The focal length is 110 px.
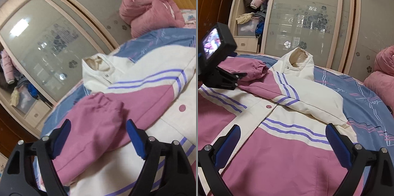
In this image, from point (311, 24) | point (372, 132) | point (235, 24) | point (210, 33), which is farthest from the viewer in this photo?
point (235, 24)

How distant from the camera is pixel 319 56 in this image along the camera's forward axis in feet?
3.576

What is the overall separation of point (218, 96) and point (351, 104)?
53.3 cm

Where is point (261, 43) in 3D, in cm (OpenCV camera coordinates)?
(-41.8, -68.1, 114.3)

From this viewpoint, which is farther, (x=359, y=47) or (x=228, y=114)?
(x=359, y=47)

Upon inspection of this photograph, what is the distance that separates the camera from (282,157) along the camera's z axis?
0.528 ft

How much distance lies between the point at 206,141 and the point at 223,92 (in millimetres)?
173

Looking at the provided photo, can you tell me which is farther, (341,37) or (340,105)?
(341,37)

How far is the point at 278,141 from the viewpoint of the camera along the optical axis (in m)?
0.189

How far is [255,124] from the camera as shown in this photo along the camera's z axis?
0.694 ft

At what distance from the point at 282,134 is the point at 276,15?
4.124ft

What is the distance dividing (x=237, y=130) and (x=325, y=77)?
29.07 inches

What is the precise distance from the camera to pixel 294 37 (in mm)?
1036

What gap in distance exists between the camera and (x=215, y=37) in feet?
0.424

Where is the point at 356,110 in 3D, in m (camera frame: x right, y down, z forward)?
(0.264, 0.057, 0.410)

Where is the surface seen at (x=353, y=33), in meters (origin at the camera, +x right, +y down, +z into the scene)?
(0.662, -0.700, 0.901)

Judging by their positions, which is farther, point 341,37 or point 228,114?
point 341,37

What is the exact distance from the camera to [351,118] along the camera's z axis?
341mm

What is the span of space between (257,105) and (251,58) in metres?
0.723

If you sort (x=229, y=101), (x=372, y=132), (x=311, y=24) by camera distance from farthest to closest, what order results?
(x=311, y=24), (x=372, y=132), (x=229, y=101)

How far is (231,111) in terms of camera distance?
8.64 inches

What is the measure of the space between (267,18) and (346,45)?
0.957m

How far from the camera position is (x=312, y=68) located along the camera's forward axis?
547 millimetres
